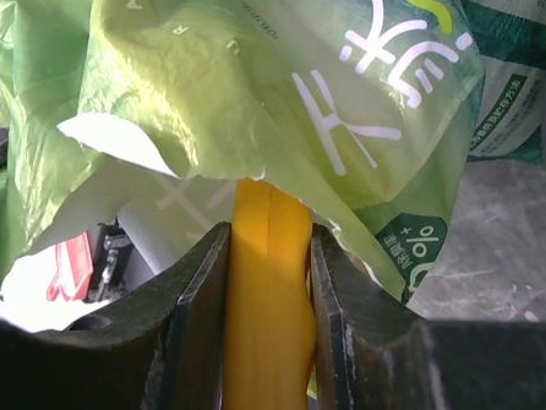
Input: which of the spot at x=54, y=323 and the spot at x=284, y=92 does the camera see from farther away
Tell me briefly.
Output: The farther one is the spot at x=54, y=323.
Input: Can you measure the spot at x=284, y=92 to the spot at x=474, y=154? Report lengths in centimetres. Tell me briefly.
Output: They're about 10.1 cm apart.
Input: How far are the spot at x=255, y=15 and the spot at x=54, y=323 from each other? Report lengths in centimetres. Tell me briefly.
Output: My estimate is 94.1 cm.
